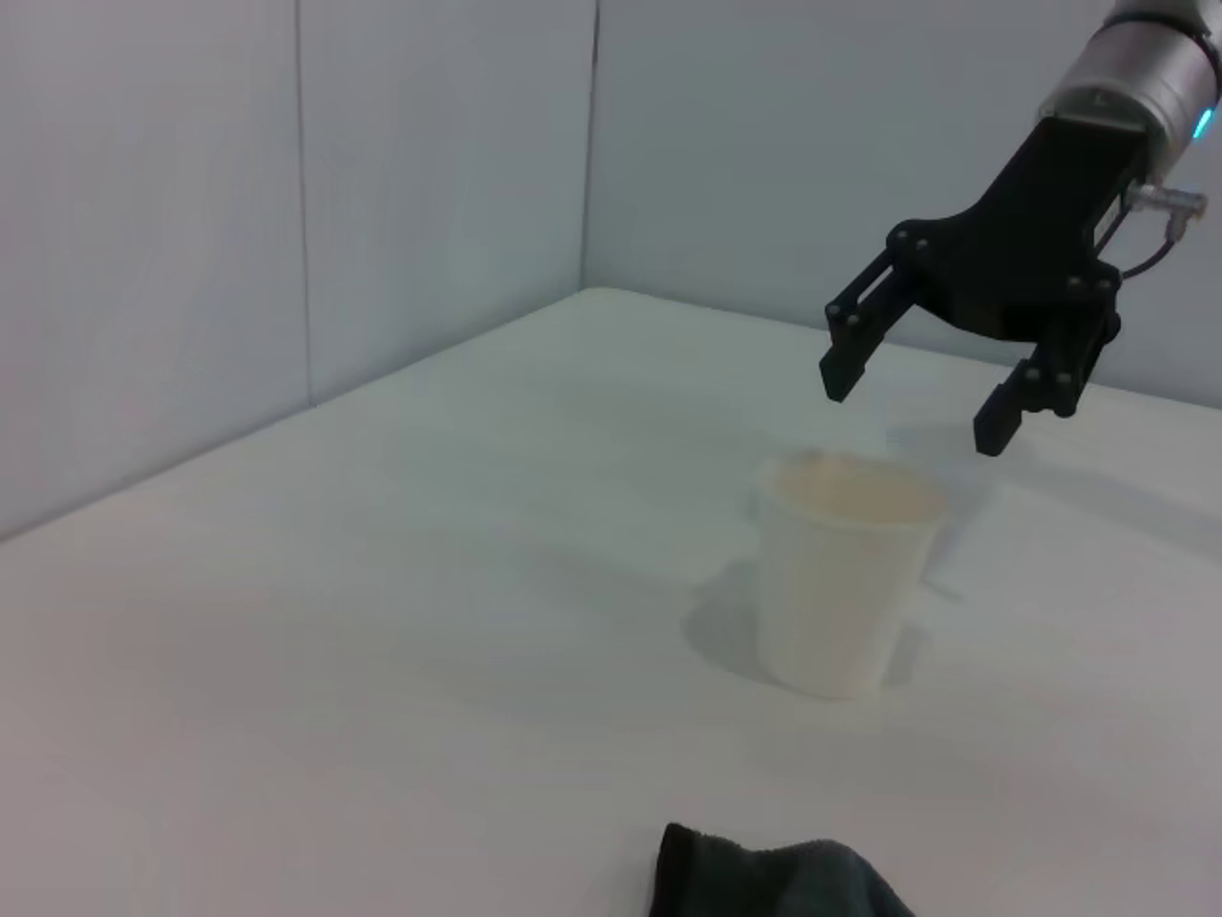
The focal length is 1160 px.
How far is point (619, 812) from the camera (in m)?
0.387
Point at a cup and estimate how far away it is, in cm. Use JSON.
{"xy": [841, 575], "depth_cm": 43.6}
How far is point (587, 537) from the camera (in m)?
0.569
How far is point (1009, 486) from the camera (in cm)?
67.7
